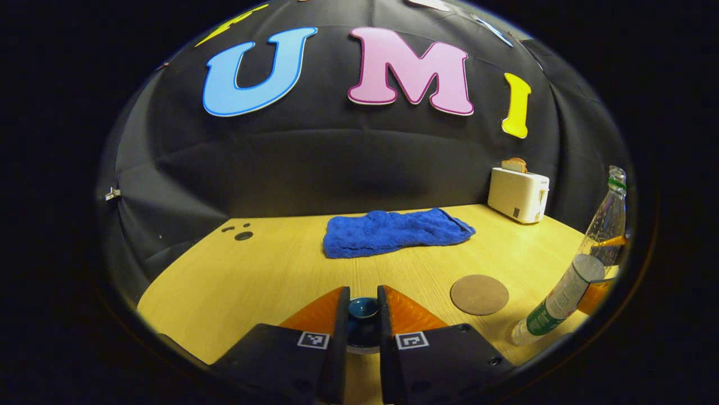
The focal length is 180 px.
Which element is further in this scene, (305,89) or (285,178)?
(285,178)

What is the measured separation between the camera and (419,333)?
62mm

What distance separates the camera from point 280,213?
0.503 m

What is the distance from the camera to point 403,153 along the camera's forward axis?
1.422 feet

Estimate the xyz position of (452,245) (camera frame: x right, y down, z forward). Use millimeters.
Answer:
(196, 97, 333)

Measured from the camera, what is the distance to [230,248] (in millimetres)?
339

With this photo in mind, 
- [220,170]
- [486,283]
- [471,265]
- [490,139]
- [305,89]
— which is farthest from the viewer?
[490,139]

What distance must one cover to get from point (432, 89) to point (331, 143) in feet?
1.035

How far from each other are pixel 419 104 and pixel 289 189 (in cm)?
42.8

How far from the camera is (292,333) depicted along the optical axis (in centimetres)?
6.1

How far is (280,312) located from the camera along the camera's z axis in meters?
0.183

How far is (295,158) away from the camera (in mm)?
410

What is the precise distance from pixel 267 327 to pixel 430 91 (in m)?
0.543

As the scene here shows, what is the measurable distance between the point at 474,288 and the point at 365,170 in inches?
15.08

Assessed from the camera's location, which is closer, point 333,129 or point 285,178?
point 333,129

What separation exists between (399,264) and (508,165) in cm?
50.5

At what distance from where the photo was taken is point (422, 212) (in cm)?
45.2

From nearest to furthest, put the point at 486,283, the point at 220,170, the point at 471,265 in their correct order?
the point at 486,283
the point at 471,265
the point at 220,170

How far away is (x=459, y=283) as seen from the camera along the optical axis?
0.714 feet

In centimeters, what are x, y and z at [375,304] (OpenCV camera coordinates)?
(1.2, 8.3, 11.3)

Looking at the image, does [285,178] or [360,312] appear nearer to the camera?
[360,312]

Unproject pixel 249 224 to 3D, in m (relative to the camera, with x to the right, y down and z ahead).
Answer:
(-0.344, 0.067, 0.475)

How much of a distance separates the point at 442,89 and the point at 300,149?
0.413 m
